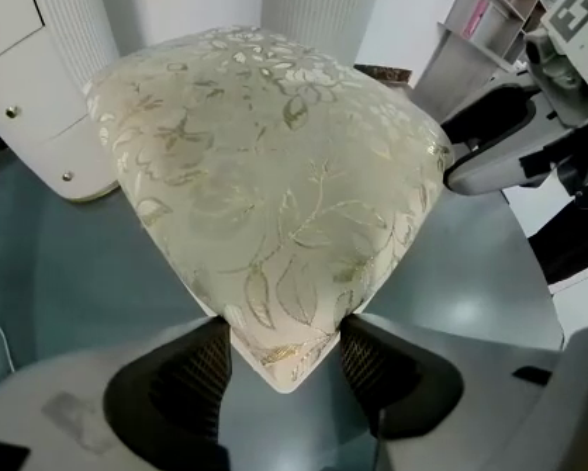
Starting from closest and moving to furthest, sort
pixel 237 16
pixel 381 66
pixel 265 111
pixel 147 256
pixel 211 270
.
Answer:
1. pixel 211 270
2. pixel 265 111
3. pixel 147 256
4. pixel 237 16
5. pixel 381 66

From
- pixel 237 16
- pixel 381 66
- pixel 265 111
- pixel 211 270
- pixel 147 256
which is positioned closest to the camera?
pixel 211 270

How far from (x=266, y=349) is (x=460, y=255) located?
0.774 meters

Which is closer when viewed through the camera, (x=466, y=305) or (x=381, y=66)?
(x=466, y=305)

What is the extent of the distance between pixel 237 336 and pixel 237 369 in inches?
16.37

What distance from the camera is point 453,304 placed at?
54.8 centimetres

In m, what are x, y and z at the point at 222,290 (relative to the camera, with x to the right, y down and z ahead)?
(-0.029, 0.023, 0.085)

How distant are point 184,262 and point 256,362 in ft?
0.177

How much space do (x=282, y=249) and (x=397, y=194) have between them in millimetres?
69

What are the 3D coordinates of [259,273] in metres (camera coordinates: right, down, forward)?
(-0.014, 0.016, 0.087)

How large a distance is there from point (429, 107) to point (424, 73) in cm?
27.0

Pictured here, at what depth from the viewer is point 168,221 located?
0.092m

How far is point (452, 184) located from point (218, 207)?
168 millimetres

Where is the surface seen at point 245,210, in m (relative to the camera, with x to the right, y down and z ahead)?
(-0.022, -0.011, 0.095)

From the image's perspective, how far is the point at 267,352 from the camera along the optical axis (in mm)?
83

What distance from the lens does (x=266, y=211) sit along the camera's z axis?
96 mm

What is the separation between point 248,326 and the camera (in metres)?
0.082

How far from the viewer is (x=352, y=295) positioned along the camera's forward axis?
0.093 m

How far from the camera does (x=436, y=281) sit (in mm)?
567

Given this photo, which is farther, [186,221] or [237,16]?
[237,16]

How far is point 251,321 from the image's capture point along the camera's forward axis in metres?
0.082

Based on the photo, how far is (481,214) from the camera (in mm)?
708

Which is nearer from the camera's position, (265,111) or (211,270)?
(211,270)
